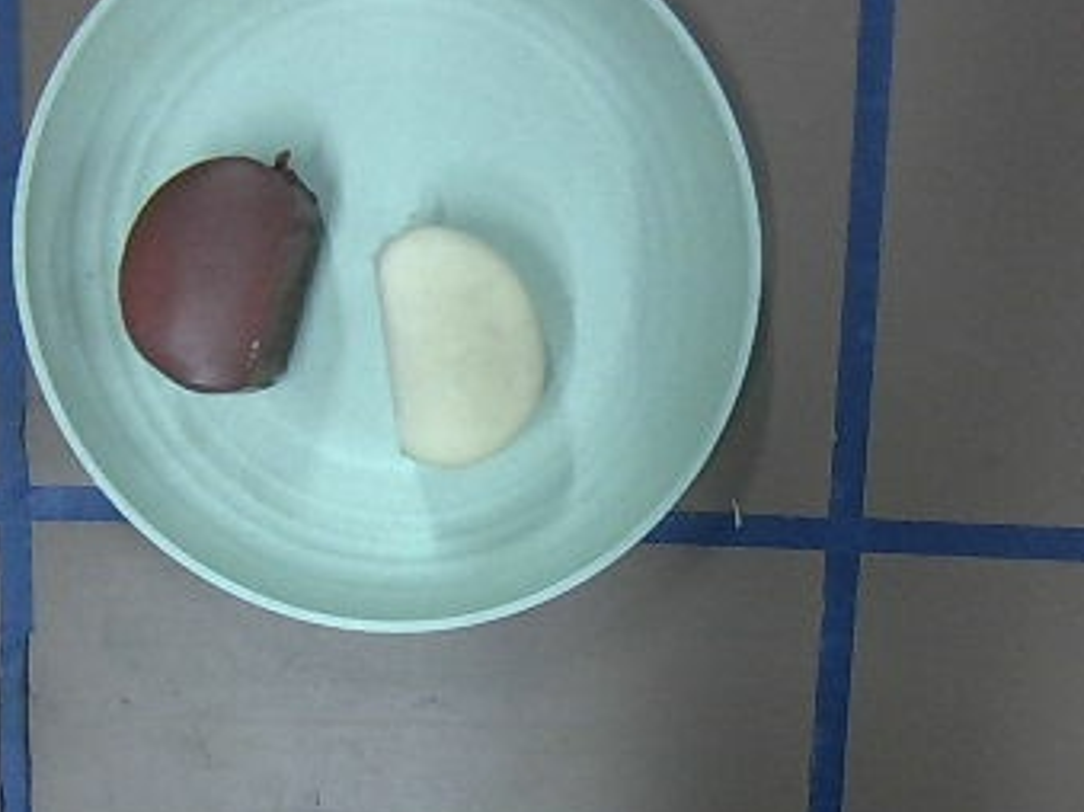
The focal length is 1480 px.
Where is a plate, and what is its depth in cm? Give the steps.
Pixel: (455, 59)
Edges: (14, 250), (759, 250)
Apparent span = 759 - 14 = 745 px
True span ≈ 20.0 cm
Distance from the camera = focal length * true span / apparent span = 1480 * 20.0 / 745 = 39.7 cm
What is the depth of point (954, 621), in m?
0.439
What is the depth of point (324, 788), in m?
0.444
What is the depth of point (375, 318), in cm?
42.1
